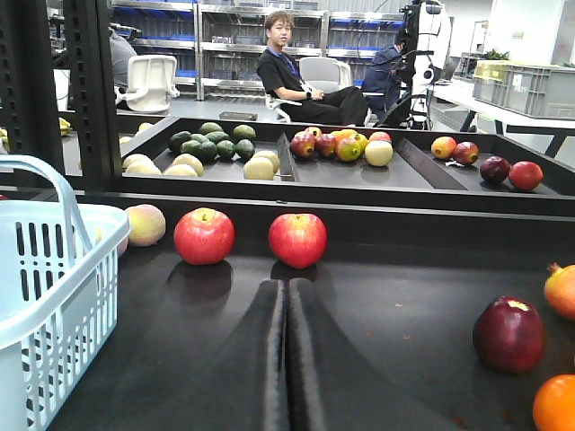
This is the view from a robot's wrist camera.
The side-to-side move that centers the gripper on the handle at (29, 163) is 0.22 m to the left.
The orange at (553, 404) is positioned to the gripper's right.
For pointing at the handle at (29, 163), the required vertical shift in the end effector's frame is down.
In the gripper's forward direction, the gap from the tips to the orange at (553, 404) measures 0.22 m.
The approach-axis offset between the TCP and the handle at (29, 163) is 0.28 m.
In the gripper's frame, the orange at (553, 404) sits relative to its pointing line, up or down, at 0.26 m down.
